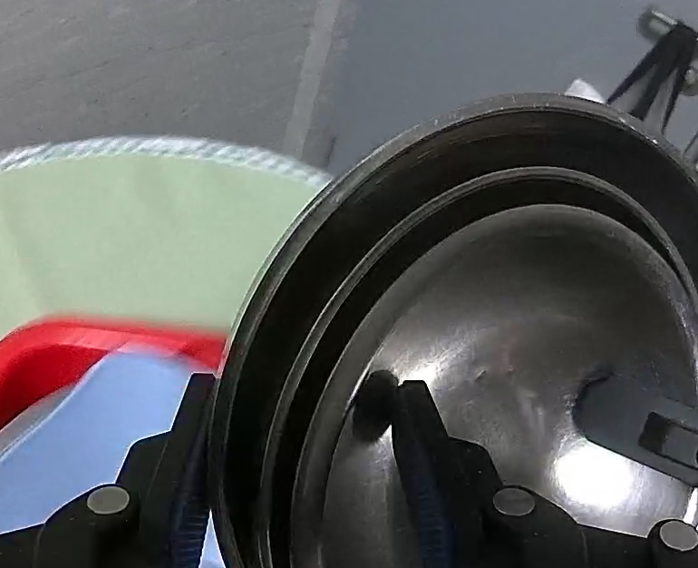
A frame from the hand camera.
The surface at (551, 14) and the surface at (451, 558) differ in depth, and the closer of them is the surface at (451, 558).
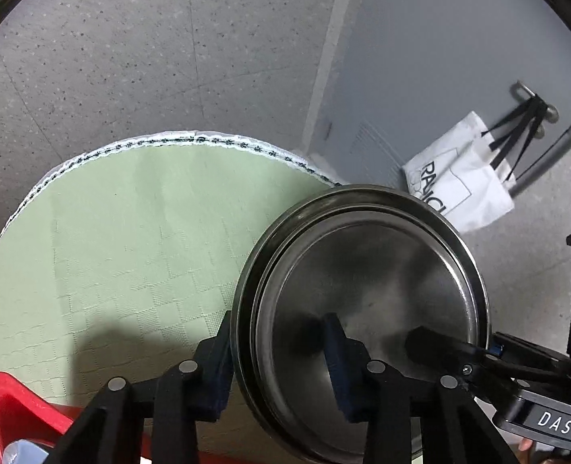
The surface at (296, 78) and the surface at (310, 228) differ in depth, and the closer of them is the surface at (310, 228).
